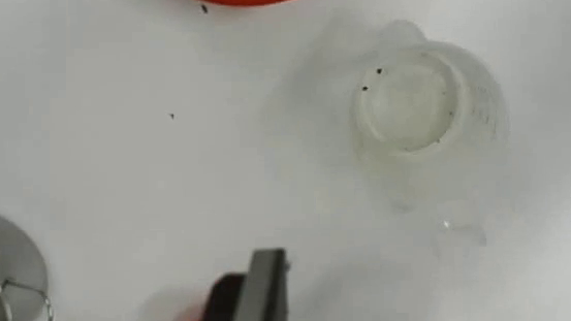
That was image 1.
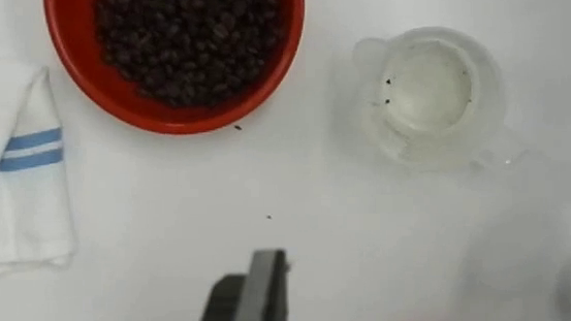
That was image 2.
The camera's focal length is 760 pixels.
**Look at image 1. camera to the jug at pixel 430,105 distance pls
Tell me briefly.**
18.2 inches or so.

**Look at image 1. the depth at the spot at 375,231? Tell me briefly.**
The depth is 19.0 inches.

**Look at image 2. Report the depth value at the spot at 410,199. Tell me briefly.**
Its depth is about 21.0 inches.

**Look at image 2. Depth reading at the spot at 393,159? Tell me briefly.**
20.9 inches.

